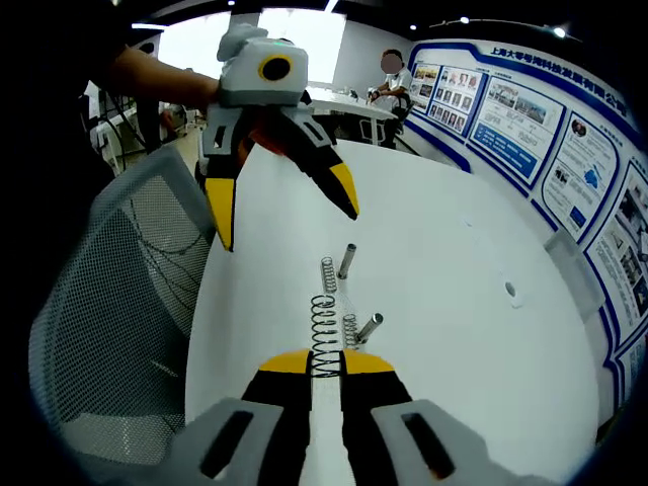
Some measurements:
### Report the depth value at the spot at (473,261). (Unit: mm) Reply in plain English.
The range from the camera to the spot at (473,261) is 385 millimetres.

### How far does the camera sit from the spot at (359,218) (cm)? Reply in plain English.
The spot at (359,218) appears at a camera distance of 40.6 centimetres.

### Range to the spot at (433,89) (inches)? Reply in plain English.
The spot at (433,89) lies at roughly 98.2 inches from the camera.

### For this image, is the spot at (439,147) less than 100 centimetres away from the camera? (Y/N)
N

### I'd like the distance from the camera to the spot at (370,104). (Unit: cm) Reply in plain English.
Measured from the camera, the spot at (370,104) is 210.6 centimetres away.

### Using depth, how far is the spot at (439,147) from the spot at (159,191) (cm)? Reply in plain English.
Measured point to point, the spot at (439,147) and the spot at (159,191) are 350.6 centimetres apart.

